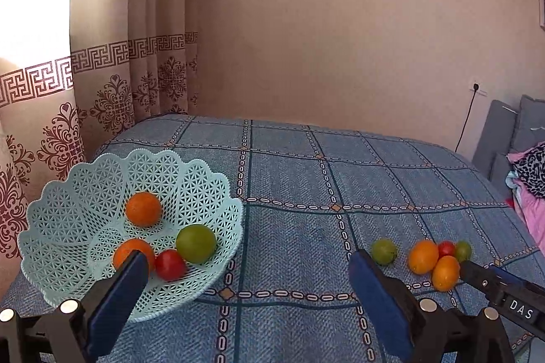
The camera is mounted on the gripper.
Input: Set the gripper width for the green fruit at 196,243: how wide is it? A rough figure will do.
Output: 0.03 metres
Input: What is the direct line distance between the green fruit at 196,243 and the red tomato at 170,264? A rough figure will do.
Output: 0.03 metres
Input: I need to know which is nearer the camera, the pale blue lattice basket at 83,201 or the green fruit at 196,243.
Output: the green fruit
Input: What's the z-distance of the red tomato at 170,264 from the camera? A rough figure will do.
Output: 0.20 metres
